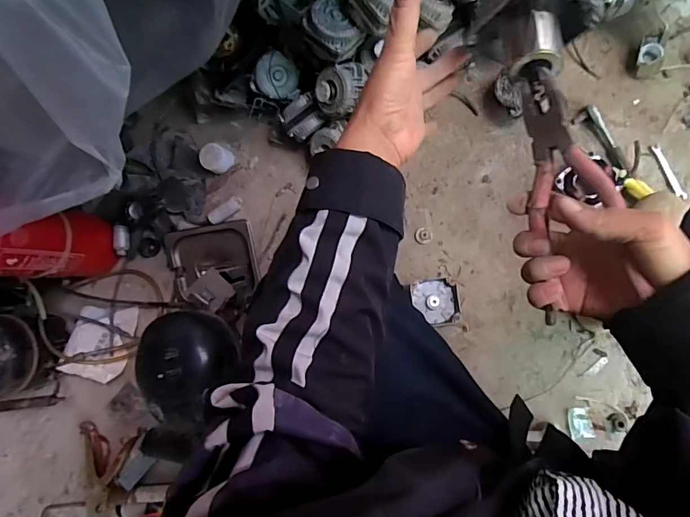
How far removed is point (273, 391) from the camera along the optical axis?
27.3 cm

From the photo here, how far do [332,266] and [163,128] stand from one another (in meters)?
0.714

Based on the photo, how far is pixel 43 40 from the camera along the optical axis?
32.1 centimetres

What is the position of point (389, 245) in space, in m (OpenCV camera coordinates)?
(0.034, -0.010, 0.345)

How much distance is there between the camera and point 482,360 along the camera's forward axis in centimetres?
78.2

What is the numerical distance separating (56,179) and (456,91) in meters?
0.636

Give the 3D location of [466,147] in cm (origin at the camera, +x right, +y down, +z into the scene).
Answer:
(21.5, -19.6, 80.1)

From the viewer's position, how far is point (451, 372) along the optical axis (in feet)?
1.406

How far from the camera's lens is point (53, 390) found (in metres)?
0.826

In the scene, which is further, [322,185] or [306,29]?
[306,29]

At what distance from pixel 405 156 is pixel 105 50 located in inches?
9.56

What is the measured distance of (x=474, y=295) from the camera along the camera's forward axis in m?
0.789

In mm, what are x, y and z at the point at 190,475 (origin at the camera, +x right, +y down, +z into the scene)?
(-92, 130, 271)

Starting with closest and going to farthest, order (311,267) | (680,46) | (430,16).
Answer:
(311,267)
(430,16)
(680,46)

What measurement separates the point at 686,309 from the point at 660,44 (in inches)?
26.56

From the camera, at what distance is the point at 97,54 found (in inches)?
13.45

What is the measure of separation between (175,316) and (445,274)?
17.80 inches

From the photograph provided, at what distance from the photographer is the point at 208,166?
2.772 feet

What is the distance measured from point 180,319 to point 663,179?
0.805 meters

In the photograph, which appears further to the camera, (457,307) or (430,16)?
(457,307)

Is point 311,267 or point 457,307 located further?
point 457,307

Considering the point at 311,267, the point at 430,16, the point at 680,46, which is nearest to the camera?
the point at 311,267

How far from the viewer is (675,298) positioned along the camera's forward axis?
283 mm
